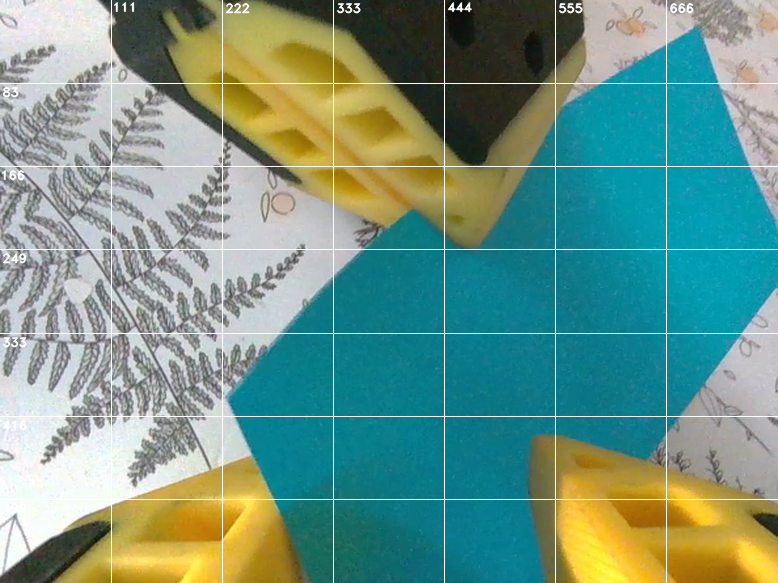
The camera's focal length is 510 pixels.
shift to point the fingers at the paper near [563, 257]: 0.033m right / 0.022m up
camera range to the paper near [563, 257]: 0.123m
